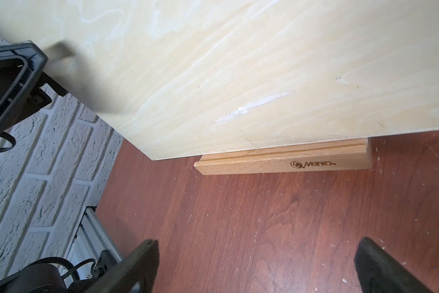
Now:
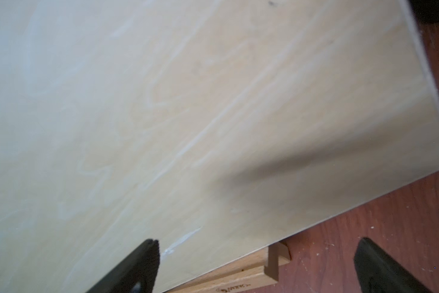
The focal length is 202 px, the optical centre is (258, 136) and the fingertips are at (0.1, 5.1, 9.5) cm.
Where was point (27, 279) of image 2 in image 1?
[108, 97]
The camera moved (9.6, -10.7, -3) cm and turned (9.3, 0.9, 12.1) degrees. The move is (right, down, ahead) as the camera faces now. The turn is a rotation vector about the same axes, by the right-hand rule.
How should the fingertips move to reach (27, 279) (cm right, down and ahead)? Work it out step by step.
Match in image 1: (108, 97)
Lens distortion: small, but non-square pixels can throw off triangulation
Depth: about 19.5 cm
Right of the camera: about -22.3 cm
Down from the camera: about 13.0 cm
From the fingertips = (right, down, depth) - fingertips = (-22.3, 13.0, 19.5) - (0.1, 5.1, 9.5) = (-22.4, 7.9, 10.0) cm
Would closing now pinch that exact spot? no
